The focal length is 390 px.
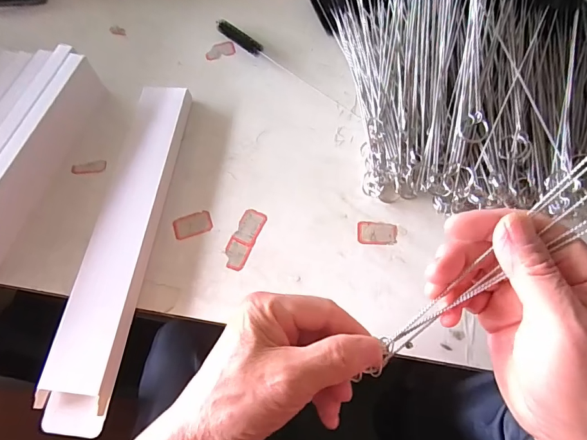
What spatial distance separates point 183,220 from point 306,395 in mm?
223

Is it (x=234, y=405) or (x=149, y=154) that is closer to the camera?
(x=234, y=405)

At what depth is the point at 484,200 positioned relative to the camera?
33.8 cm

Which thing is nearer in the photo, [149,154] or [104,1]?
[149,154]

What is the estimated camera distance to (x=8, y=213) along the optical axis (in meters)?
0.366

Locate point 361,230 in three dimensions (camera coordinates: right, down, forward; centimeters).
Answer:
(6.4, 1.0, 37.1)

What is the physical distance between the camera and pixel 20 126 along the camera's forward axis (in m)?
0.373

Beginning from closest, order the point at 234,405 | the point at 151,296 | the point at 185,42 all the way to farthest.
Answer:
the point at 234,405, the point at 151,296, the point at 185,42

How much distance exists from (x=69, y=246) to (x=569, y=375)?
418 mm

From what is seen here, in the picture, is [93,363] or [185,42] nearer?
[93,363]

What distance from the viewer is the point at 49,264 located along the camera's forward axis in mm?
382

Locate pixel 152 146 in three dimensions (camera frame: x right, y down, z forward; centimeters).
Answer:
(-14.1, -7.3, 39.3)

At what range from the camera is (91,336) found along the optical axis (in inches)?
12.77

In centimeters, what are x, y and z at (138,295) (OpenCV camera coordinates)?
(-13.8, 6.7, 35.1)

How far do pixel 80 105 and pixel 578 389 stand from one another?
1.531 ft

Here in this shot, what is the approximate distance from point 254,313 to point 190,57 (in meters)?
0.358

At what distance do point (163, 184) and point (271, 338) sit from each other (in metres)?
0.226

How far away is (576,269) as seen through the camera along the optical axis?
0.202 metres

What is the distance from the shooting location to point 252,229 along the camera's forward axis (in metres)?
0.377

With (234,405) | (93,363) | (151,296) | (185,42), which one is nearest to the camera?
(234,405)

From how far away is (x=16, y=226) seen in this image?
1.235 feet

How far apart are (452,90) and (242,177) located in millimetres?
217

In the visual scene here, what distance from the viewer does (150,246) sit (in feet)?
1.214
